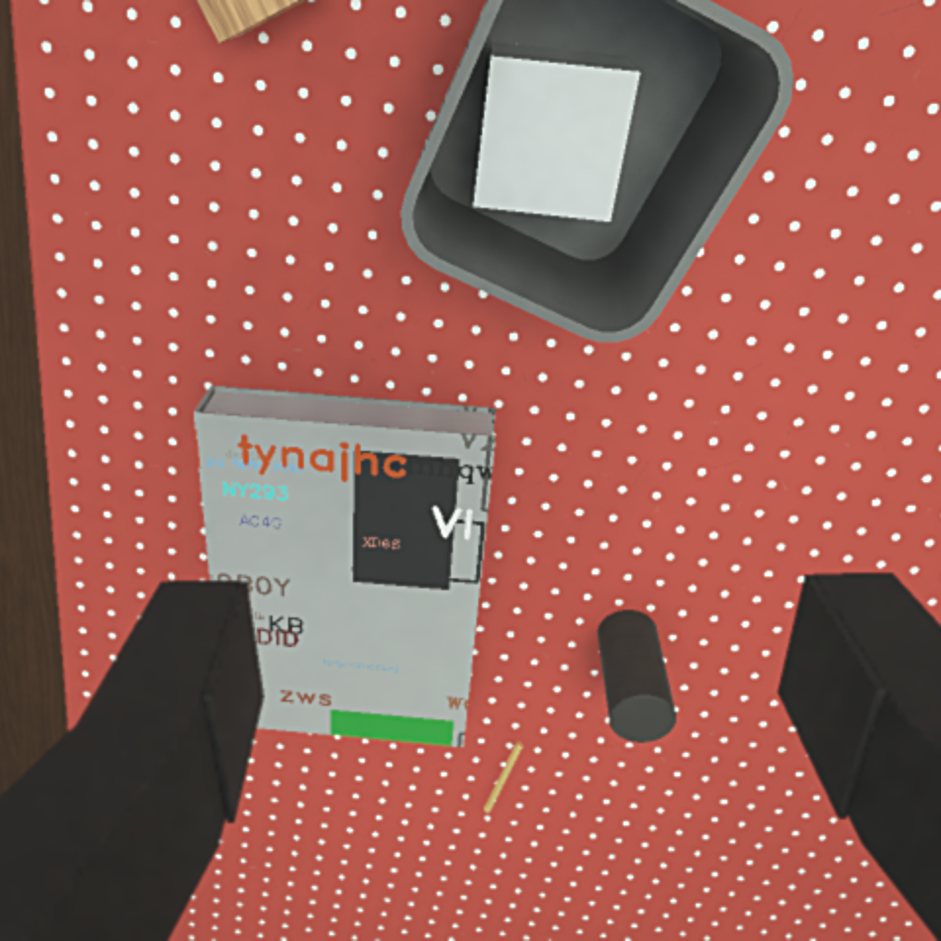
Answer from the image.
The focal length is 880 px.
Ignoring left-right and up-down, how far ahead of the fingers along the approach axis is the bin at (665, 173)? Answer: 9.4 in in the pointing direction.
Gripper pointing at the block at (553, 130) with under 0.7 in of offset from its axis? Return a boolean. Answer: False
From where the fingers are now, what move reaches the cylinder? Give all three directions. Answer: 3.1 in right, 7.6 in down and 8.1 in forward in the hand's frame.
Tell me the gap between the fingertips and the driver bit. Answer: I'd put it at 15.9 in.
In the direction the gripper is pointing, how far off is the block at (553, 130)? Answer: 7.9 in forward.
Up or down, going by the wrist camera, to point the end effector at the surface at (153, 165)? Answer: Shift up.
Teleop check — nudging the hand 5 in forward, would it still be short of the book? Return a boolean. Answer: True
Give the two-axis move, ignoring depth, that centers the gripper on the bin. Answer: 2.8 in right and 0.5 in up should do it.
